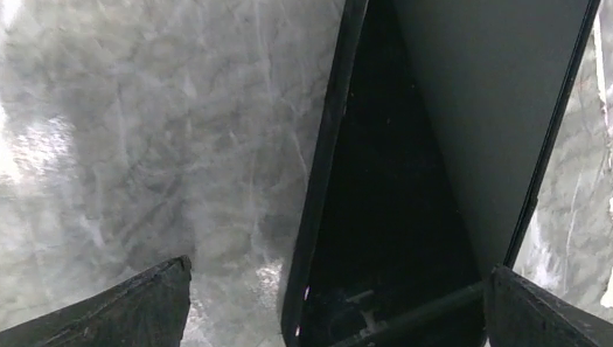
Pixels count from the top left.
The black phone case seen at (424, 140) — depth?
around 15 centimetres
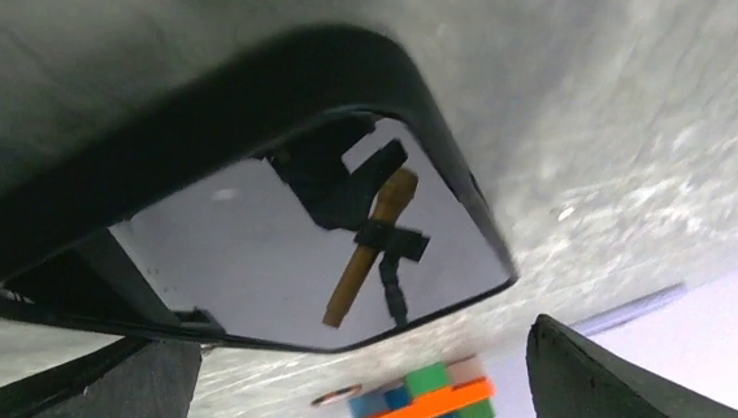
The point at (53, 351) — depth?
around 14 centimetres
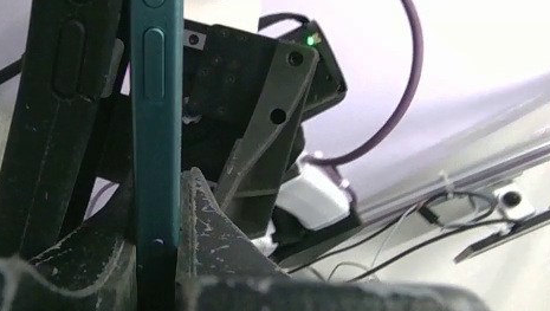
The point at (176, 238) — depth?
around 9 centimetres
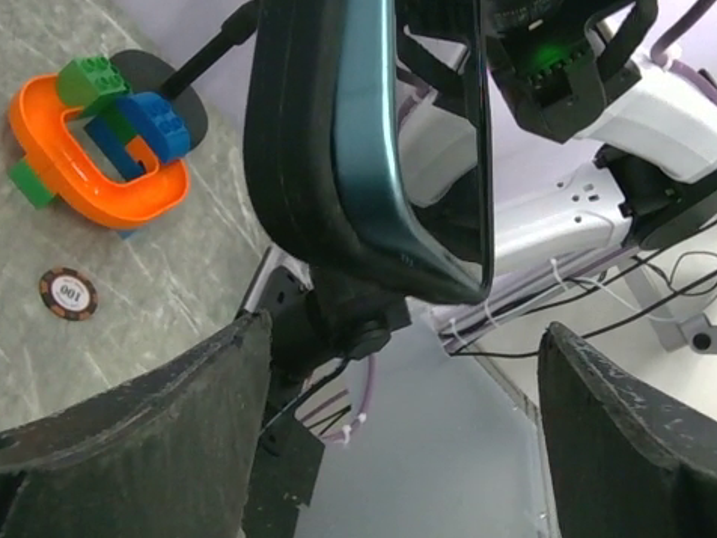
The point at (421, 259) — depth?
around 9 centimetres
